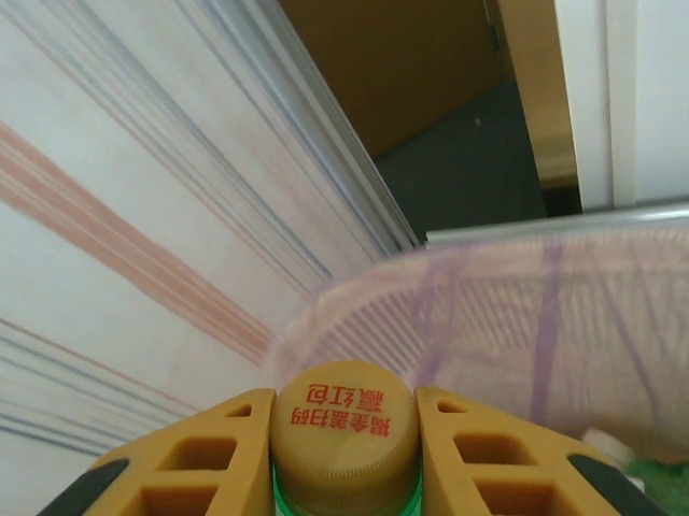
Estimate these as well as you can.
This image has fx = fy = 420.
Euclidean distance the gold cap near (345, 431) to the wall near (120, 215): 0.264m
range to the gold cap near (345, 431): 0.072m
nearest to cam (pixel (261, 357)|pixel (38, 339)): pixel (38, 339)
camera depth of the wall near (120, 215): 0.281m
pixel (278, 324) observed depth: 0.402m
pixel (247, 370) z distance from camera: 0.364m
